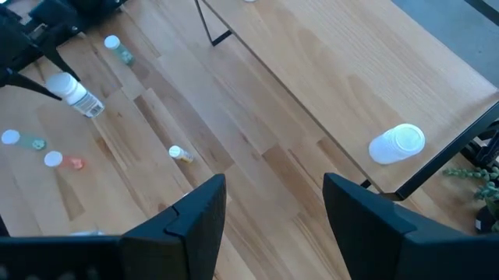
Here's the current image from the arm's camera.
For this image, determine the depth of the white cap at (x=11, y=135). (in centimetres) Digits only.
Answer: 43.7
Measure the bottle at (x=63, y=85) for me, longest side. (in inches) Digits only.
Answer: 4.1
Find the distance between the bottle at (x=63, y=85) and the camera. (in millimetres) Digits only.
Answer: 388
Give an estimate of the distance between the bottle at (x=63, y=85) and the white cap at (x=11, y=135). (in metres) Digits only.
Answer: 0.158
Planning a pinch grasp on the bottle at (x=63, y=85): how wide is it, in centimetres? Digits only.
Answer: 3.8
